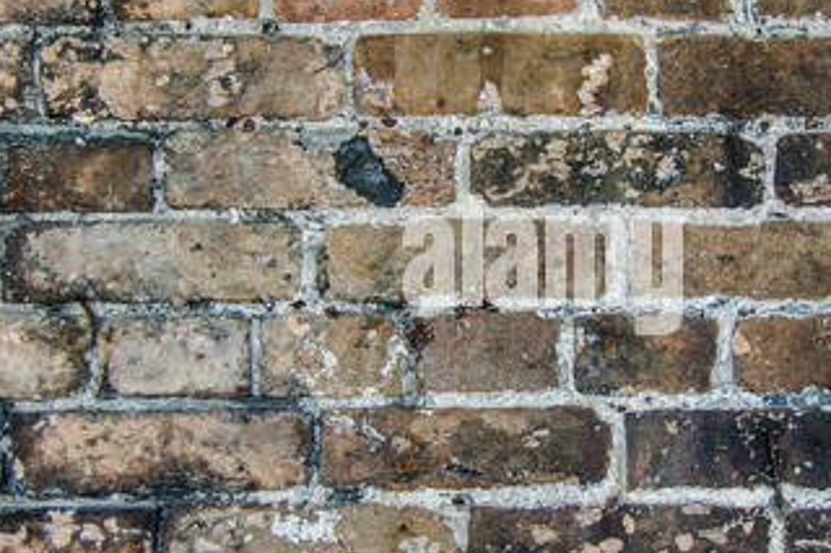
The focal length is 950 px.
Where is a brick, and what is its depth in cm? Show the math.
Position in the image: (190, 79)
Opposite edges: (42, 76), (341, 79)
Apparent size = sqrt((341 - 42)**2 + (79 - 76)**2) = 299 px
Physical size ~ 21.5 cm
Depth = focal length * physical size / apparent size = 950 * 21.5 / 299 = 68.3 cm
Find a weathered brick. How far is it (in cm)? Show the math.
Position in the image: (154, 263)
Opposite edges: (6, 263), (297, 260)
Apparent size = sqrt((297 - 6)**2 + (263 - 260)**2) = 291 px
Physical size ~ 21.0 cm
Depth = focal length * physical size / apparent size = 950 * 21.0 / 291 = 68.6 cm
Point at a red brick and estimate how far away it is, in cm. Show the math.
Position in the image: (499, 73)
Opposite edges: (357, 73), (642, 73)
Apparent size = 642 - 357 = 285 px
Physical size ~ 20.6 cm
Depth = focal length * physical size / apparent size = 950 * 20.6 / 285 = 68.7 cm
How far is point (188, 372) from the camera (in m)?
0.689
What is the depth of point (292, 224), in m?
0.686
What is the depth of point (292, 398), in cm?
69.1
